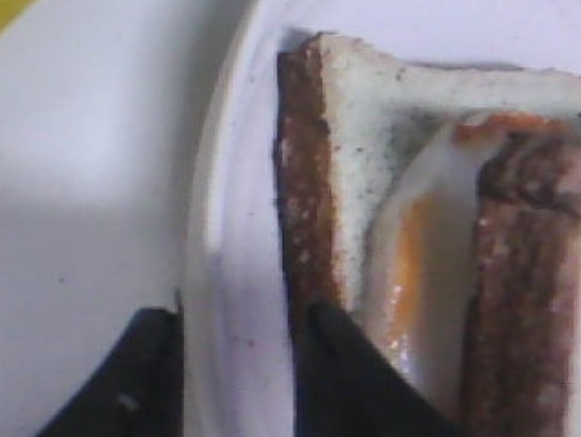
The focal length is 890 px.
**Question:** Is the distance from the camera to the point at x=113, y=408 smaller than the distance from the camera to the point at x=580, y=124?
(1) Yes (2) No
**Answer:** 1

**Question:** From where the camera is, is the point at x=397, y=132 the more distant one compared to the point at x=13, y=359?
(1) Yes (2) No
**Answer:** 1

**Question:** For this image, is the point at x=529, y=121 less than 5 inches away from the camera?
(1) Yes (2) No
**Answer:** 2

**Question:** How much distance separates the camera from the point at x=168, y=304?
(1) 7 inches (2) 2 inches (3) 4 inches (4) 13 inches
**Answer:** 1

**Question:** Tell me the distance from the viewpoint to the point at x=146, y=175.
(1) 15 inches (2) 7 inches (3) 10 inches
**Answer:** 2

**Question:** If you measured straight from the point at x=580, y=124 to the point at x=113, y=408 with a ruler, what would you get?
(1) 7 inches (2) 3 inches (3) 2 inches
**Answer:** 1

